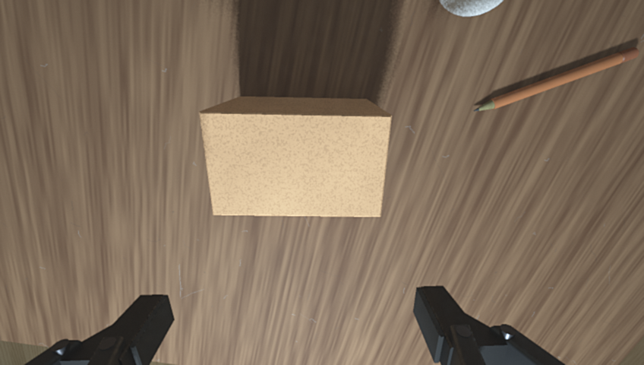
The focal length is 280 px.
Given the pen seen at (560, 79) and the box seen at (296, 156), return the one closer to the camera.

The box.

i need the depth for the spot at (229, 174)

About 5.9 inches.

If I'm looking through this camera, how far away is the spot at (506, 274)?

About 10.9 inches.

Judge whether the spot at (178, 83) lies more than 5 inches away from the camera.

Yep.

